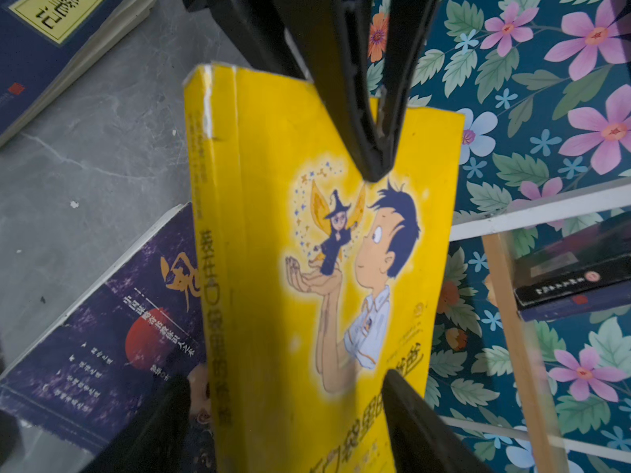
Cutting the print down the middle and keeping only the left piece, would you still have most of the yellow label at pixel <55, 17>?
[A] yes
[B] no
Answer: [A]
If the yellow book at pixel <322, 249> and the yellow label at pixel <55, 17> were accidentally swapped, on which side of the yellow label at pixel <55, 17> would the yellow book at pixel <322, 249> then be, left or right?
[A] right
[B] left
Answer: [B]
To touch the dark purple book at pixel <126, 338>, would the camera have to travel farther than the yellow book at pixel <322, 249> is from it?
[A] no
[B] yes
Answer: [B]
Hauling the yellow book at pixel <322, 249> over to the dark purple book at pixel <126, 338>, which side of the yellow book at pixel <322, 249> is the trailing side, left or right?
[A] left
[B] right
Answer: [B]
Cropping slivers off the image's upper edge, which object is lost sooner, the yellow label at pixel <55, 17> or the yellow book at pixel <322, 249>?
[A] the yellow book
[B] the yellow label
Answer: [B]
